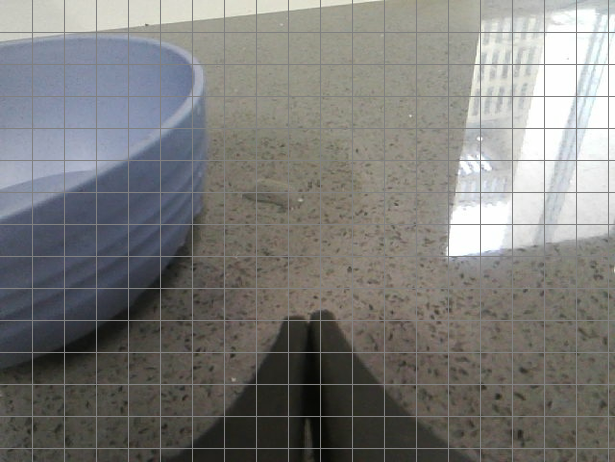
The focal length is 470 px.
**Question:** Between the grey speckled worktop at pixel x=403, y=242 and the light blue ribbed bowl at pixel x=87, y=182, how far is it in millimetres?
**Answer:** 126 mm

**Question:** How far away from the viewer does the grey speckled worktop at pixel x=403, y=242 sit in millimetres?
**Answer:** 194 mm

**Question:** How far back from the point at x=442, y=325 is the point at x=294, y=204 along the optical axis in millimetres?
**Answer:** 61 mm

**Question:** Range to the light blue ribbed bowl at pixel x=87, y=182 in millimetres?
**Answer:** 104 mm

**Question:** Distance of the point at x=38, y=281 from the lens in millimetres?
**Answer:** 109 mm

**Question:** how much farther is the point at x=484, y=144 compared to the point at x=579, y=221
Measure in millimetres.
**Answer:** 55 mm

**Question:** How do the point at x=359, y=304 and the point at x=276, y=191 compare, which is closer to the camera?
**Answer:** the point at x=359, y=304

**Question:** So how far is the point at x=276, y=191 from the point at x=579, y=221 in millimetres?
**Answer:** 134 mm

